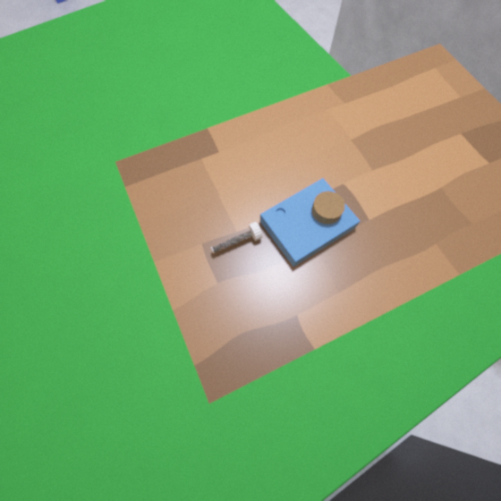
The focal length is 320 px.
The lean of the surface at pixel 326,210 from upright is 90°.
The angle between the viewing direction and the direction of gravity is 22°.
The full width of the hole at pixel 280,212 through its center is 1.1 centimeters.
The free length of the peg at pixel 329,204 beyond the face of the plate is 1.4 centimeters.
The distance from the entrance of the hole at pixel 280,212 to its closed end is 0.3 centimeters.
